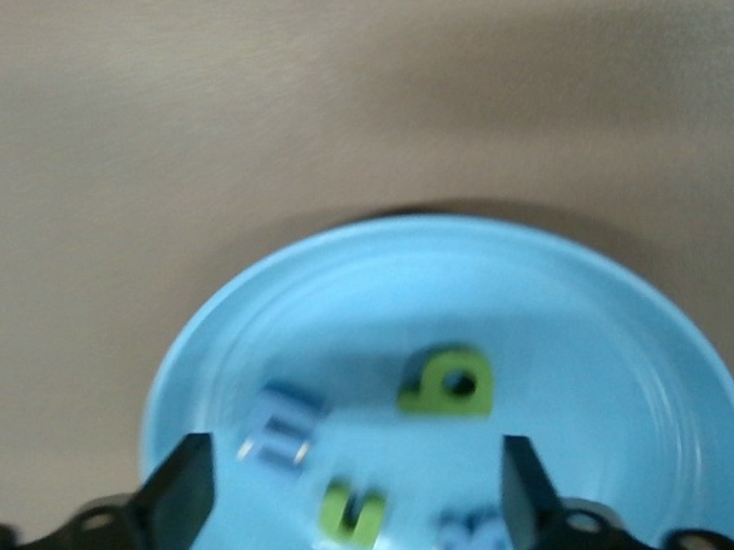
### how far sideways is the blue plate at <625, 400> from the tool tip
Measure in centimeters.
right by 8.8

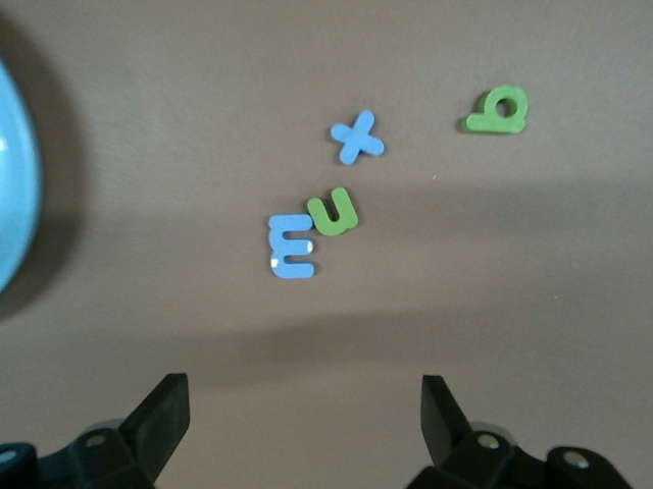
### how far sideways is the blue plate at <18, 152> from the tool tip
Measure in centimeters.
left by 14.0

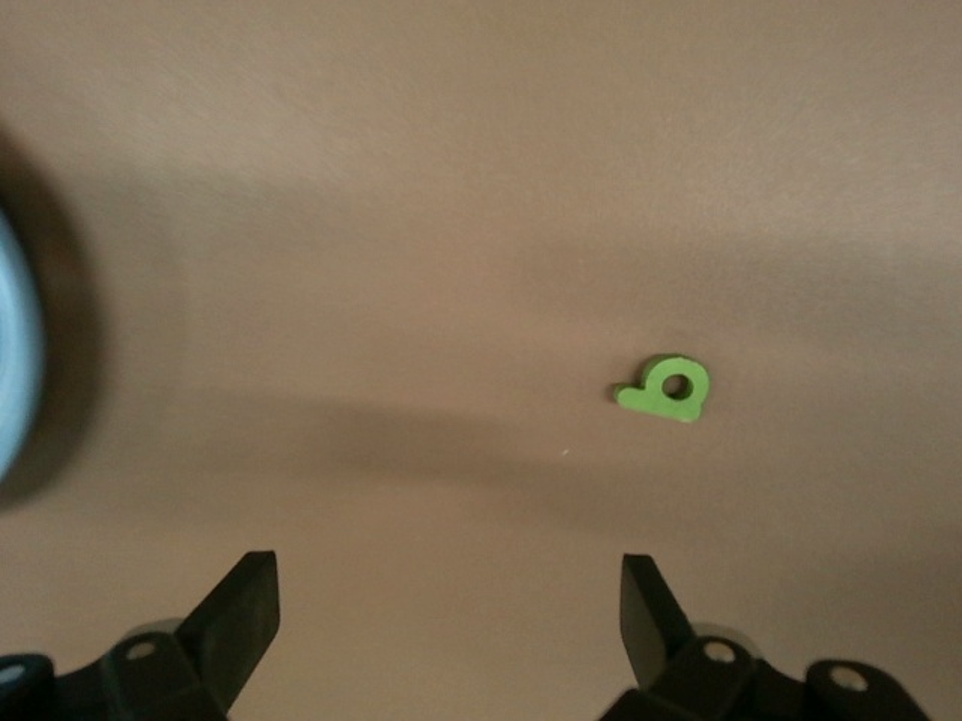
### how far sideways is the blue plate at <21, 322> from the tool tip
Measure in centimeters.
left by 15.7

